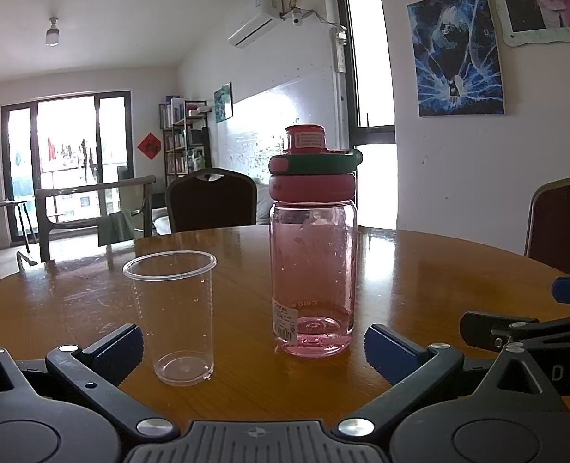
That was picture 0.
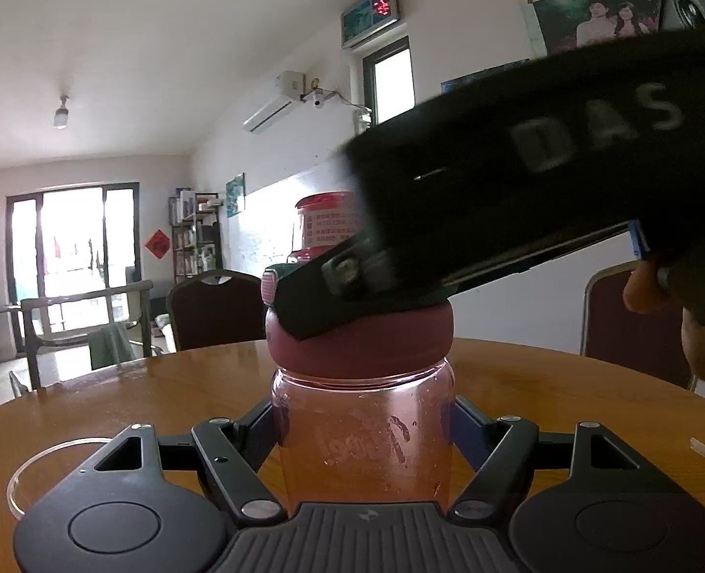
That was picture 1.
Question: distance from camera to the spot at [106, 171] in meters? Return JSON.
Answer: {"value_m": 3.80}

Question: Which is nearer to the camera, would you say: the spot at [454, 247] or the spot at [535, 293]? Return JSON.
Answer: {"value": "spot at [454, 247]"}

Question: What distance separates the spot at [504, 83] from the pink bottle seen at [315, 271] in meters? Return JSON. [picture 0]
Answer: {"value_m": 1.35}

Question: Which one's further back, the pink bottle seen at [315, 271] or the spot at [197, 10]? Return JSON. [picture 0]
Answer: {"value": "spot at [197, 10]"}

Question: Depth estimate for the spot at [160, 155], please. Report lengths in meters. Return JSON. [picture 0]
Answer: {"value_m": 4.83}

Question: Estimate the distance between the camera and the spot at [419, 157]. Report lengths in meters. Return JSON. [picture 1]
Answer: {"value_m": 0.08}

